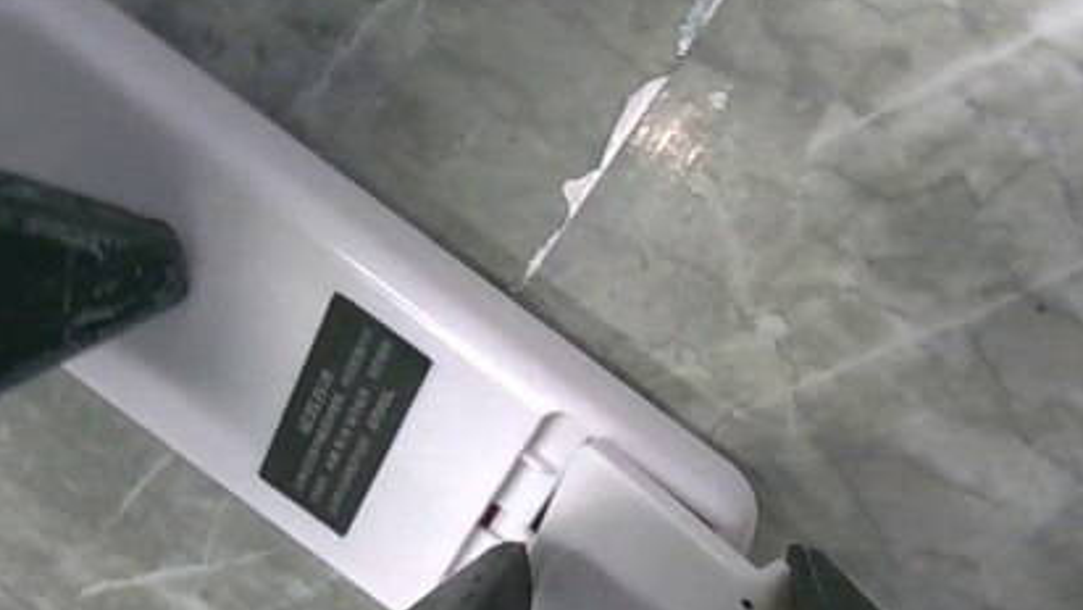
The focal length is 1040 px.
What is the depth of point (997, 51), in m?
0.12
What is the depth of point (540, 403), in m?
0.14
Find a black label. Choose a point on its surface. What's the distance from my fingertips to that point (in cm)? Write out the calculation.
Where the fingertips would meet: pixel (652, 572), depth: about 14.9 cm
Black label: pixel (364, 372), depth: about 14.8 cm
Ahead = object depth - fingertip depth = 14.8 - 14.9 = -0.1 cm
Right of the fingertips: about -4.1 cm
Down from the fingertips: about -2.9 cm
Total distance = sqrt(ahead^2 + right^2 + down^2) = sqrt((-0.1)^2 + (-4.1)^2 + (-2.9)^2) = 5.0 cm
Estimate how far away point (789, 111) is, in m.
0.14
